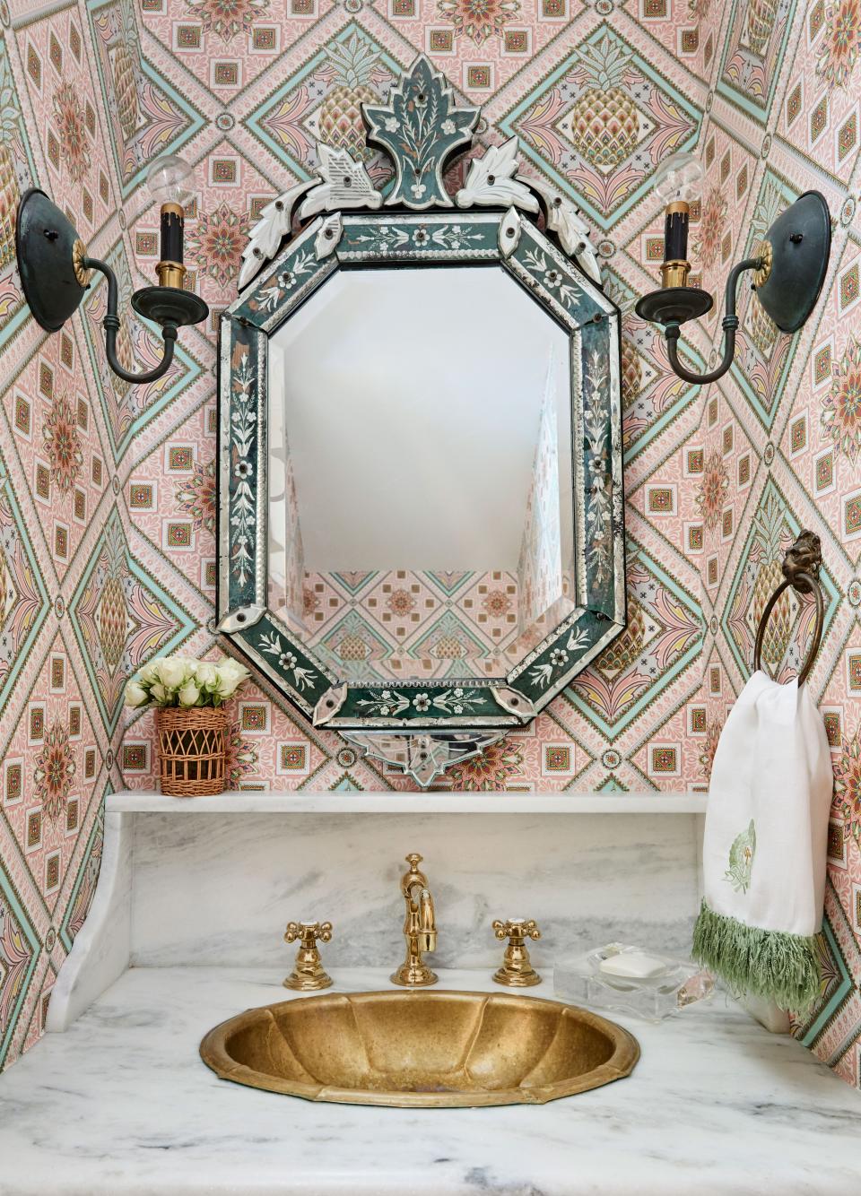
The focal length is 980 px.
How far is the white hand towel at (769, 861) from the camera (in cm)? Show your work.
Edge pixels: (774, 680), (753, 995)
Physical size ≈ 34.7 cm
Apparent size = √((774 - 753)² + (995 - 680)²) = 316 px
Distance = focal length · physical size / apparent size = 980 · 34.7 / 316 = 107.6 cm
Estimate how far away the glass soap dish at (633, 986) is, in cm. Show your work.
Edge pixels: (557, 964), (707, 997)
Physical size ≈ 20.2 cm
Apparent size = √((707 - 557)² + (997 - 964)²) = 154 px
Distance = focal length · physical size / apparent size = 980 · 20.2 / 154 = 128.5 cm
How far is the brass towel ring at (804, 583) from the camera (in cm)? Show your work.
Edge pixels: (807, 530), (761, 670)
Physical size ≈ 17.1 cm
Apparent size = √((807 - 761)² + (670 - 530)²) = 147 px
Distance = focal length · physical size / apparent size = 980 · 17.1 / 147 = 114.0 cm
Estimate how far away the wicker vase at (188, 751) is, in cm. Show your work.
Edge pixels: (192, 707), (192, 796)
Physical size ≈ 12.6 cm
Apparent size = 796 - 707 = 89 px
Distance = focal length · physical size / apparent size = 980 · 12.6 / 89 = 138.7 cm
